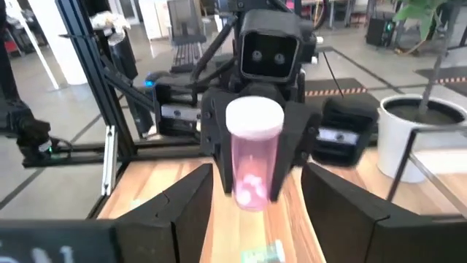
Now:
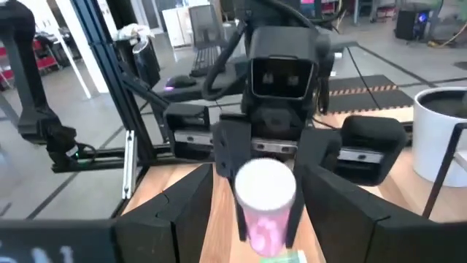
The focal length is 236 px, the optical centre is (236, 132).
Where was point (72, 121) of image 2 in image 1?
[39, 113]
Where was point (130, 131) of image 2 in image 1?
[110, 127]
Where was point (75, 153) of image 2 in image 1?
[48, 148]
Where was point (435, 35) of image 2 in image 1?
[401, 43]
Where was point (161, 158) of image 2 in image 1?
[142, 154]
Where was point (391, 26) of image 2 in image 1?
[363, 32]
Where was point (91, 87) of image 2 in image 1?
[59, 77]
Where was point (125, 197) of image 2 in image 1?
[105, 194]
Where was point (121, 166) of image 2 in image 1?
[100, 162]
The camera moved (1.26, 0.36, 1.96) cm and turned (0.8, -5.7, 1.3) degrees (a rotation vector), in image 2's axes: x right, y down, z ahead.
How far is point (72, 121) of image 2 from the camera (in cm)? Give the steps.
In image 1: (39, 113)
Lens distortion: small
With the camera's turn undone = (39, 113) rotated by (-0.8, 5.7, -1.3) degrees = (76, 121)
Disparity in x = 76 − 72 = 4 px, too small to triangulate
Depth by eye ≈ 326.1 cm
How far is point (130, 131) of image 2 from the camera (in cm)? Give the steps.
In image 1: (110, 127)
Lens distortion: small
With the camera's turn undone = (110, 127) rotated by (-0.8, 5.7, -1.3) degrees = (139, 133)
Disparity in x = 139 − 130 = 9 px, too small to triangulate
Depth by eye ≈ 55.0 cm
